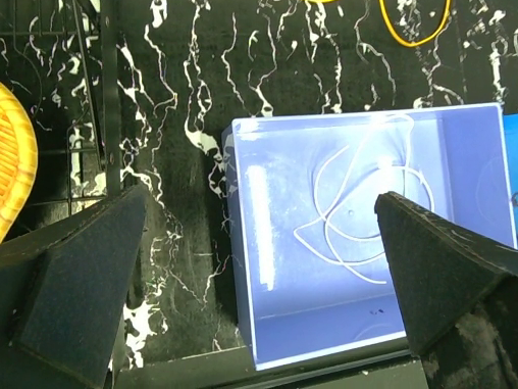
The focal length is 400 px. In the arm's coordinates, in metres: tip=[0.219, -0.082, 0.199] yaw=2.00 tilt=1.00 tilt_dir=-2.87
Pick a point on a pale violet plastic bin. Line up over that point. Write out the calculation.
Pale violet plastic bin: at (304, 309)
Going straight down, the gripper lands at: (210, 194)
Gap right in the image ≈ 0.082 m
Gap up in the image ≈ -0.097 m
Image right, in the arm's axes = (cos(yaw), sin(yaw)) = (cos(2.00), sin(2.00)) = (-0.416, 0.909)
Image up, in the arm's axes = (-sin(yaw), cos(yaw)) = (-0.909, -0.416)
Move = gap right × image right + gap up × image up = 0.082 × (-0.416, 0.909) + (-0.097) × (-0.909, -0.416) = (0.054, 0.115) m
Goal = tip + move = (0.219, -0.082) + (0.054, 0.115) = (0.273, 0.033) m
Distance to move = √(0.054² + 0.115²) = 0.127 m
Already lined up (within 0.02 m)? 0.127 ≥ 0.02, so no
